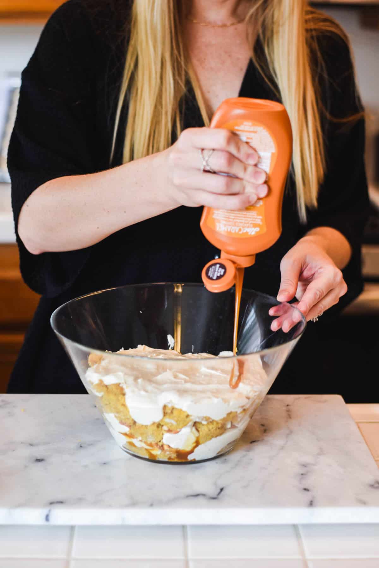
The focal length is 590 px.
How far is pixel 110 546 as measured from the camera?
24.1 inches

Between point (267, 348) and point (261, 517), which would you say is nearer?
point (261, 517)

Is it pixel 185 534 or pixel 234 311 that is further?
pixel 234 311

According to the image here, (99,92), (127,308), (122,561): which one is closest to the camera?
(122,561)

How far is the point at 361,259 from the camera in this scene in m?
1.27

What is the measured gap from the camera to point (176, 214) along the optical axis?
1.12 m

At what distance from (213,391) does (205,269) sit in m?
0.15

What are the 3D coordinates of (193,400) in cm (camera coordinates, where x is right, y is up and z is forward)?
(0, -13, 68)

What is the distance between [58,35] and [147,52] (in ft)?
0.53

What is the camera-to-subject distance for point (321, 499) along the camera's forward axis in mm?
665

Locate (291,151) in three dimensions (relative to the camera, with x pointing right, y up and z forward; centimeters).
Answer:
(12, 15, 68)

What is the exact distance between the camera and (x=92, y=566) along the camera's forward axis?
0.58m

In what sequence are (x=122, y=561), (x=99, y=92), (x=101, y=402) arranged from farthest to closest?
1. (x=99, y=92)
2. (x=101, y=402)
3. (x=122, y=561)

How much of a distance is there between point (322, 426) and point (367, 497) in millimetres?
160

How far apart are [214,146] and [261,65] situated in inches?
23.2

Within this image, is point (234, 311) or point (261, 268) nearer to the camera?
point (234, 311)

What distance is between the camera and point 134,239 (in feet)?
3.69

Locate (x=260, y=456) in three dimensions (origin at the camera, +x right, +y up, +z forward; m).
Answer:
(0.09, -0.22, 0.75)

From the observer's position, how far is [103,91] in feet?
3.57

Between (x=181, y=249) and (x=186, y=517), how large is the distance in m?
0.58

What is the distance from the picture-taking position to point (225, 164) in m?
0.64

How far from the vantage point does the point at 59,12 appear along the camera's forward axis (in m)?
1.08

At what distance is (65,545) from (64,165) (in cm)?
62
